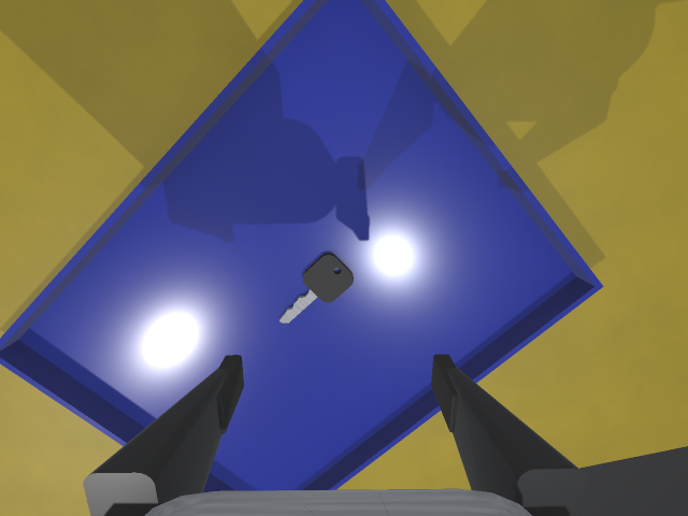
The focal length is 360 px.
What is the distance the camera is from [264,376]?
0.729 ft

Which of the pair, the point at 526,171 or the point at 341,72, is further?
the point at 526,171

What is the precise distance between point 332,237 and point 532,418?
185 mm

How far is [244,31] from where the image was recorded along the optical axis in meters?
0.17

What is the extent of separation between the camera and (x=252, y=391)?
0.739ft

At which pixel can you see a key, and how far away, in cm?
(321, 284), 20.2 cm

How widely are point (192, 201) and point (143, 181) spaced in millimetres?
25

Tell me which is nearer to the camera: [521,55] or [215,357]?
[521,55]

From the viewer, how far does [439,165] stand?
0.19 meters

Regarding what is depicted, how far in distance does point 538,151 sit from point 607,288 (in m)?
0.10

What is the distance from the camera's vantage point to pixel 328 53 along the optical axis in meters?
0.17

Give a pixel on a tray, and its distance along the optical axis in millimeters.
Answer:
(249,232), 195 millimeters

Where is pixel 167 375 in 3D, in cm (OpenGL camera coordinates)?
(-10.7, -7.1, -21.9)

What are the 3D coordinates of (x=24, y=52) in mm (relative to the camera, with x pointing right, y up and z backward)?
(-149, 96, -168)

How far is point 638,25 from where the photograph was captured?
0.576 ft

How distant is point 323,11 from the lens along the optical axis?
0.544 feet

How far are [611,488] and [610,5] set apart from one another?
1.54 meters

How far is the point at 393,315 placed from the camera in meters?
0.21

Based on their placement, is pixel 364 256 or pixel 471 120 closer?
pixel 471 120
